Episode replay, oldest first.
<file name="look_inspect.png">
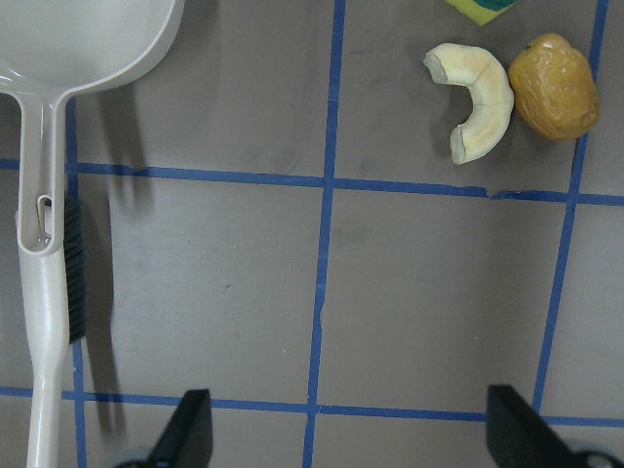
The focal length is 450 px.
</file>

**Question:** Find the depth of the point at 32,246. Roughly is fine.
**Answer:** about 350 mm

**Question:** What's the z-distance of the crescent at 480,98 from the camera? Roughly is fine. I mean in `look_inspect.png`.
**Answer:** about 400 mm

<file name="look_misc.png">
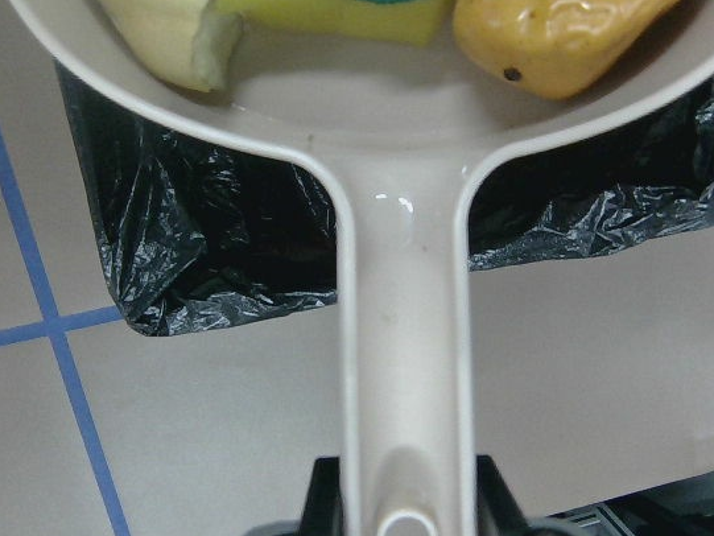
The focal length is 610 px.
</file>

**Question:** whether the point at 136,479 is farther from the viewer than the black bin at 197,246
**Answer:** yep

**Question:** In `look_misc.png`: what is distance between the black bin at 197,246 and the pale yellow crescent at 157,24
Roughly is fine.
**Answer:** about 122 mm

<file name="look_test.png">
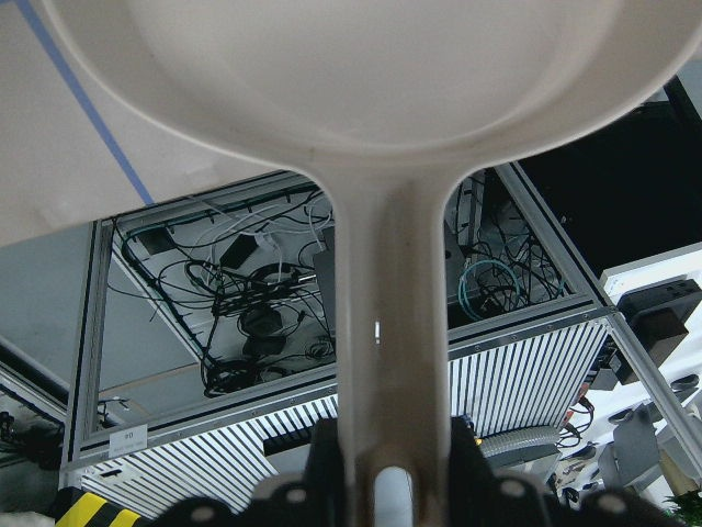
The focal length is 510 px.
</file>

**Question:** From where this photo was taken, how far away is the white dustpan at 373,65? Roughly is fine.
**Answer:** about 208 mm

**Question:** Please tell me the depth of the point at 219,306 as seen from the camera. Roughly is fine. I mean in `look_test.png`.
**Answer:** about 1812 mm

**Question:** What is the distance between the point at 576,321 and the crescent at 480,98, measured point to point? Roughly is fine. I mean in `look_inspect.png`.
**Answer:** about 247 mm

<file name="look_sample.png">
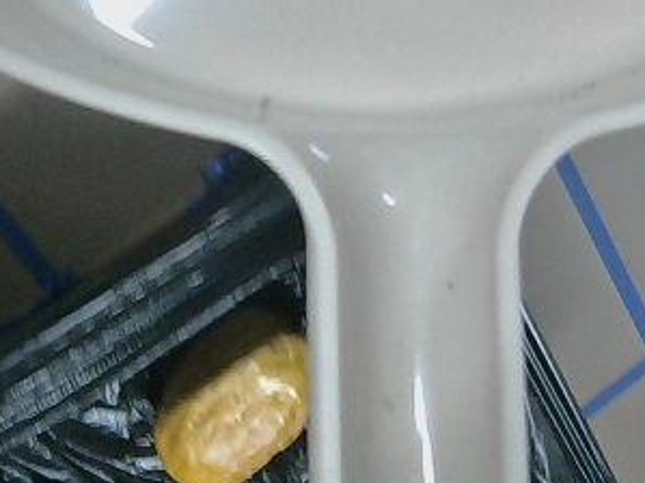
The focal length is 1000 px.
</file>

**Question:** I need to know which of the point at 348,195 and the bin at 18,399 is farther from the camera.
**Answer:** the bin at 18,399

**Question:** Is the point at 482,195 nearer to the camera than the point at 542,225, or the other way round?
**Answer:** the point at 482,195

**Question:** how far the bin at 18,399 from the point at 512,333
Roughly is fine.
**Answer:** about 264 mm

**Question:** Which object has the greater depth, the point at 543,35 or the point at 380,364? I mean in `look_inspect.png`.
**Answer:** the point at 380,364

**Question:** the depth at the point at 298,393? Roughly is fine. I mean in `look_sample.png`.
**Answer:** about 424 mm

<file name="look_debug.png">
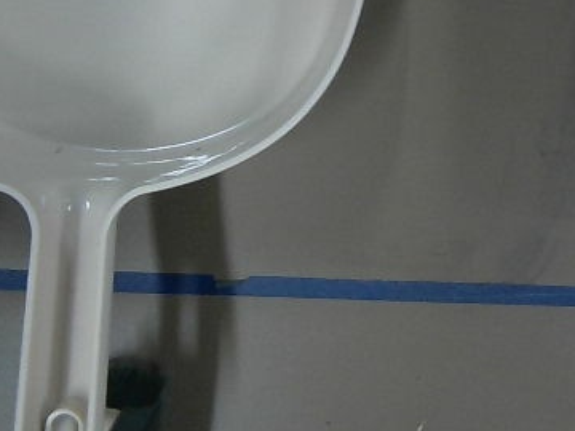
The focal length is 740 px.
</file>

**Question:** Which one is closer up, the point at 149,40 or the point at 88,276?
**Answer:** the point at 88,276

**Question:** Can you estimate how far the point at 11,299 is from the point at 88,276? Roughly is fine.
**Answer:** about 96 mm

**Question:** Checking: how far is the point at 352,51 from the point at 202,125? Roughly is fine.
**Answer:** about 78 mm

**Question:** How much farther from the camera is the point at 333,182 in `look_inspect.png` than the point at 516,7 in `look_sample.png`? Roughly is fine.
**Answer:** 224 mm

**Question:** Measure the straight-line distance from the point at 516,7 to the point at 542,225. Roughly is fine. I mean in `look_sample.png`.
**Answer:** about 327 mm

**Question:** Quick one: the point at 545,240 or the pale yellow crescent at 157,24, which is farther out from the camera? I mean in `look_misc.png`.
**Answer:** the point at 545,240

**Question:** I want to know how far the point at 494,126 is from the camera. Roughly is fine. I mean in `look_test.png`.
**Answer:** about 203 mm

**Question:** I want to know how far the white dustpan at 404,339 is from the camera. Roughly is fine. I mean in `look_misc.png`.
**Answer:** about 145 mm

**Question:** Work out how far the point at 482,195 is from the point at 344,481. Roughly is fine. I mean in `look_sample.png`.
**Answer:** about 47 mm

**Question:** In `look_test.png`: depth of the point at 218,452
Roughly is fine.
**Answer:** about 1084 mm

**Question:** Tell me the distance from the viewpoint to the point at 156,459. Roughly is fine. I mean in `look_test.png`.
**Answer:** about 1034 mm

